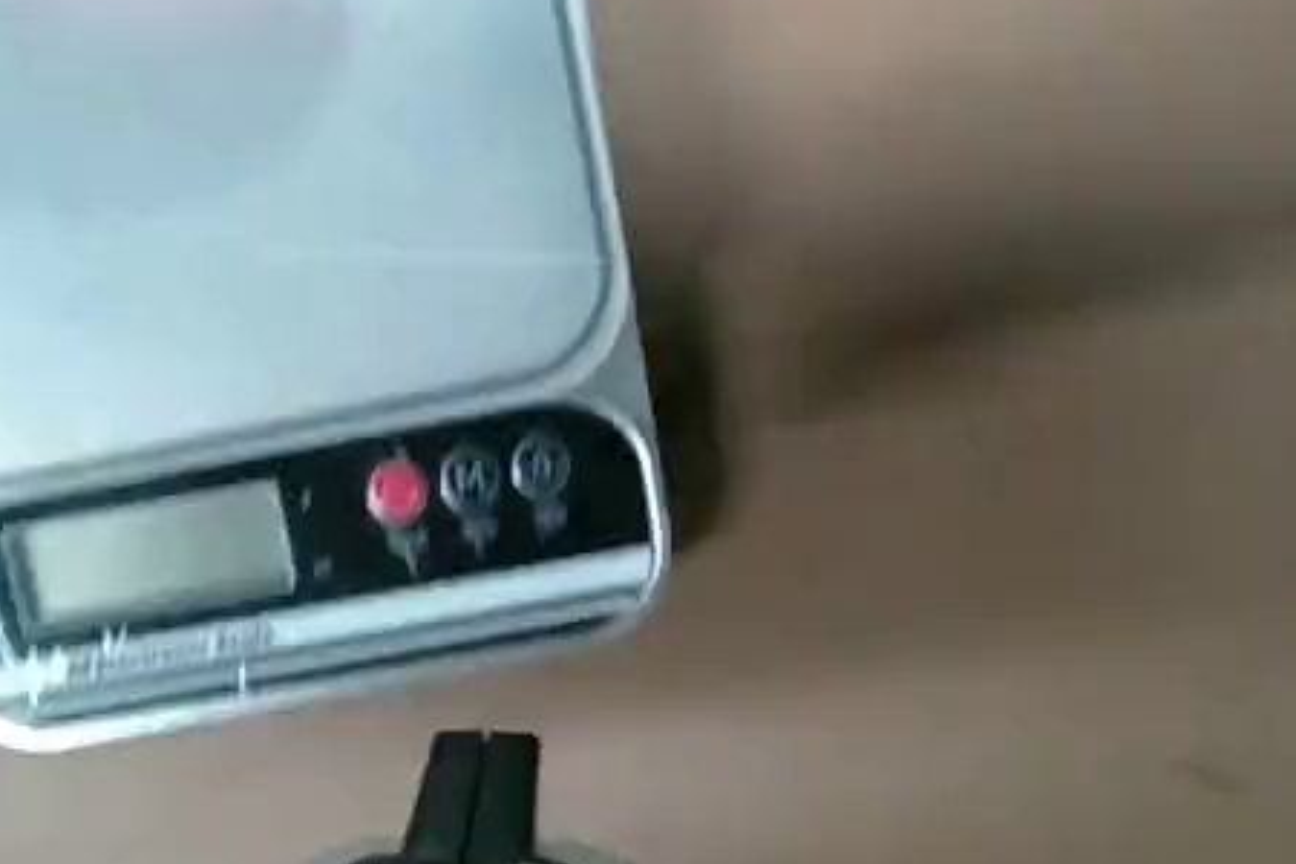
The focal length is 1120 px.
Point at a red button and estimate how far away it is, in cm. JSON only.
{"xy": [396, 491], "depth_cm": 22.5}
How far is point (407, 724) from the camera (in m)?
0.25
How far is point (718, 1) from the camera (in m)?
0.24
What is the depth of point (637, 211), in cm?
24.3
